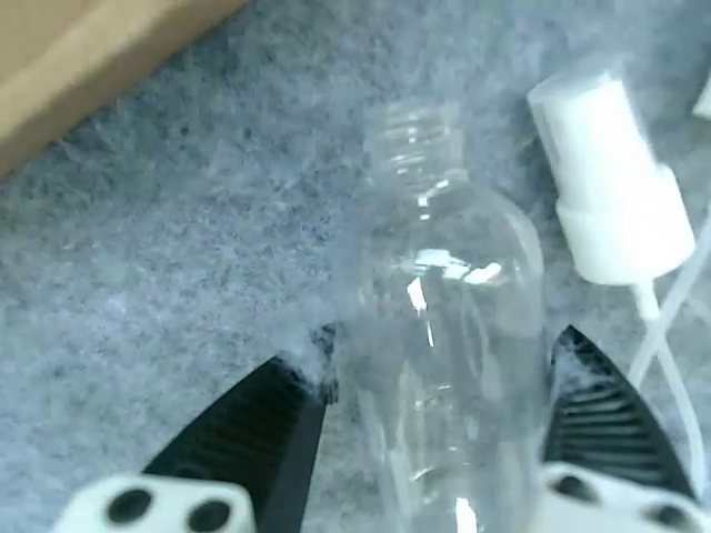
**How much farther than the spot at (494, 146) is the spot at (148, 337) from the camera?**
about 2.8 centimetres

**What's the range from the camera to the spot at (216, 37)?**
about 11.0 centimetres

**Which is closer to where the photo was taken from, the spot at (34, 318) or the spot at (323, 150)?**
the spot at (323, 150)

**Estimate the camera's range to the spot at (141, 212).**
about 12.8 centimetres

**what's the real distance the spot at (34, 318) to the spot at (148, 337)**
about 3.3 centimetres

